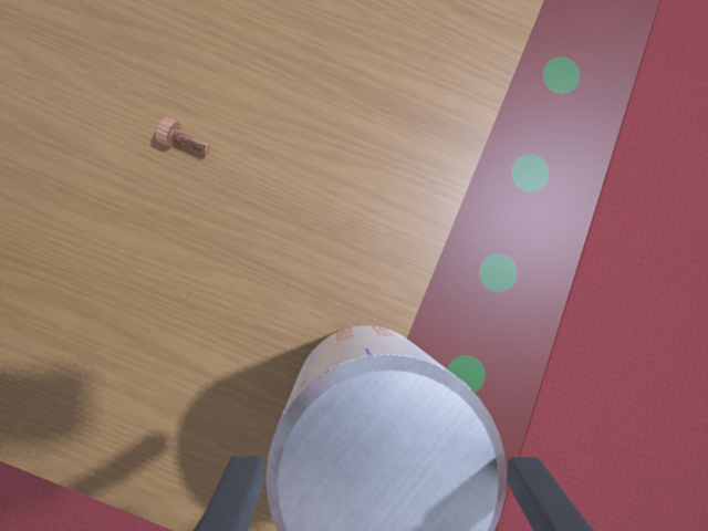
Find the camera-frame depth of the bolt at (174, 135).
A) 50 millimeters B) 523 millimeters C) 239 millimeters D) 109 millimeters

C) 239 millimeters

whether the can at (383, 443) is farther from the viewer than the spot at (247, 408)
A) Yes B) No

B) No

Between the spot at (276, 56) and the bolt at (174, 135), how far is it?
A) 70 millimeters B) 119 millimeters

A) 70 millimeters

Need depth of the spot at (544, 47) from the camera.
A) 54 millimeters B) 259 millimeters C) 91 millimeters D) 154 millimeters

B) 259 millimeters

